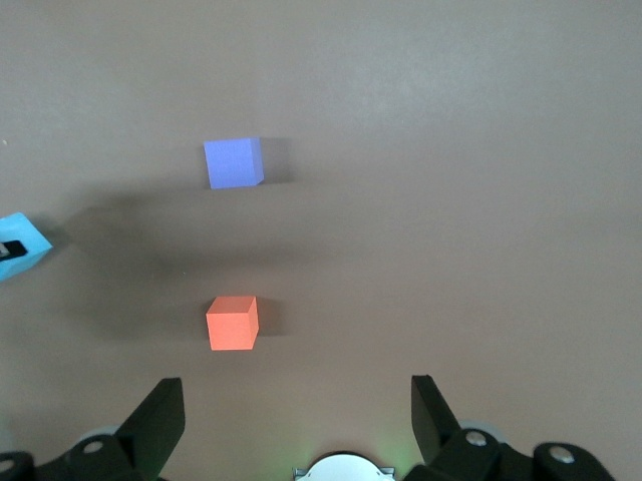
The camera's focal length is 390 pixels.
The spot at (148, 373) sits 66.2 cm from the camera.
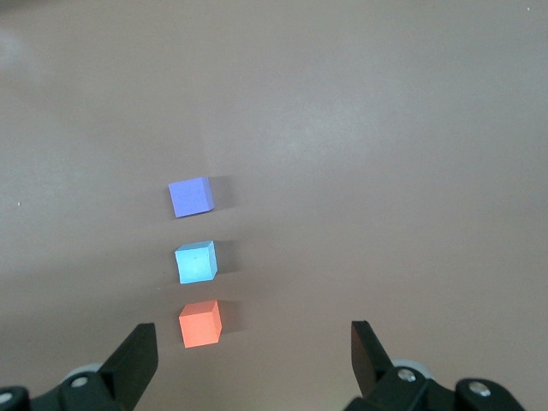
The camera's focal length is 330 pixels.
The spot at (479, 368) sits 67.6 cm from the camera.
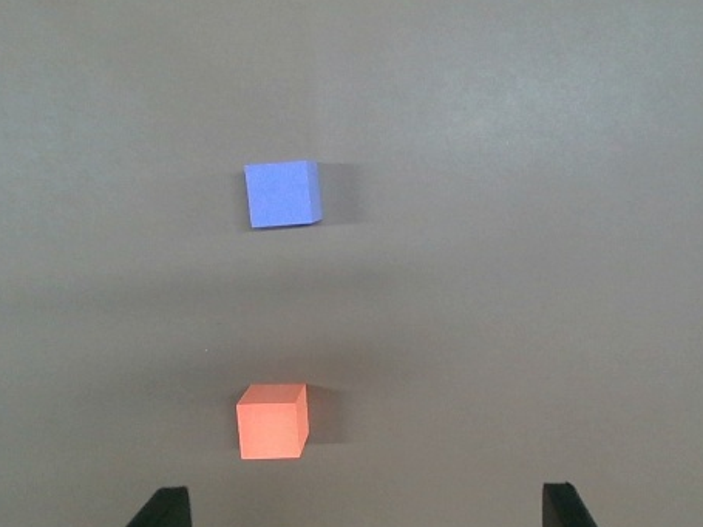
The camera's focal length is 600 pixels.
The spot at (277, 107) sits 62.5 cm from the camera.
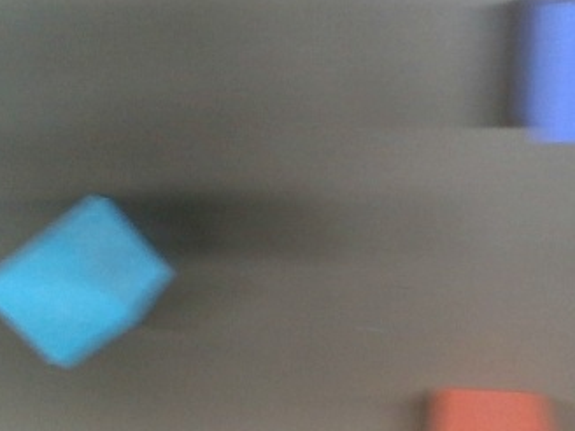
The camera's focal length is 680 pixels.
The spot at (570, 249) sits 37.3 cm from the camera.
